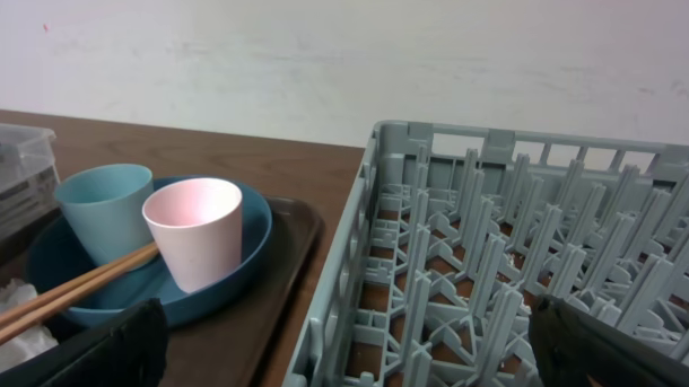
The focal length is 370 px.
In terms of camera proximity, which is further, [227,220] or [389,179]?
[389,179]

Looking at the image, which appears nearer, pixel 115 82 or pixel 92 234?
pixel 92 234

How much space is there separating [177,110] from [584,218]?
25.66 inches

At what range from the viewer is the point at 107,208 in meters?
0.287

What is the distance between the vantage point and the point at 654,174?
42.4cm

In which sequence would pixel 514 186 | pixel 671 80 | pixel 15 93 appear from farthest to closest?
pixel 15 93
pixel 671 80
pixel 514 186

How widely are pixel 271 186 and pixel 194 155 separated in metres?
0.171

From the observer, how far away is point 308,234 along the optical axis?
40.9cm

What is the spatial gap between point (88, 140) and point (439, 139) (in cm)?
59.0

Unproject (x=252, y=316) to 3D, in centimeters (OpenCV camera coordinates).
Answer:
(-7.8, 10.4, 30.8)

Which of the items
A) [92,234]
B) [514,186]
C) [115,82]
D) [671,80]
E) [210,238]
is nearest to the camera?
[210,238]

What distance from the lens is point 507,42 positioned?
51.1 centimetres

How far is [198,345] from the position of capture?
0.924 ft

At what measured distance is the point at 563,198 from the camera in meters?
0.429

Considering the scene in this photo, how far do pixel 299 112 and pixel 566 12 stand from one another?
0.406 metres

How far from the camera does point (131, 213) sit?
0.300 m

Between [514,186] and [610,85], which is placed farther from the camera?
[610,85]

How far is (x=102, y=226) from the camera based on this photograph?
29.4 centimetres

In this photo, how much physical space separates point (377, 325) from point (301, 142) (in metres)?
0.413

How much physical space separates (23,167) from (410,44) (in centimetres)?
49.6

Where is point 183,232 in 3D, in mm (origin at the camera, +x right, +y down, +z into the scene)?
(-117, 29, 265)

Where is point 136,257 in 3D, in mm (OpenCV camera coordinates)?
(-174, 54, 303)

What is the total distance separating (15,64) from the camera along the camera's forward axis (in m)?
0.700
